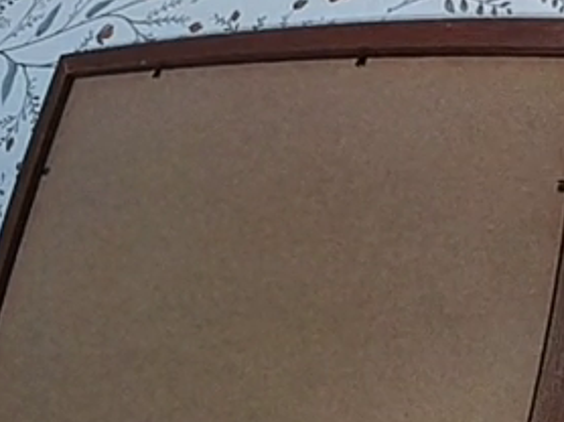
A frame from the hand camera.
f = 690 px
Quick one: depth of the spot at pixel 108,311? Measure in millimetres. Approximately 346 mm
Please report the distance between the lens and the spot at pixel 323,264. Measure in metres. Approximately 0.294 m
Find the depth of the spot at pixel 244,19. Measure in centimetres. Approximately 38.1 cm
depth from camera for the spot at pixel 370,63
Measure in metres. Approximately 0.319 m
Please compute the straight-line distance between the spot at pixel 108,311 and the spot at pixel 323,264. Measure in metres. Approximately 0.122 m
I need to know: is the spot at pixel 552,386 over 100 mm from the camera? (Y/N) Y
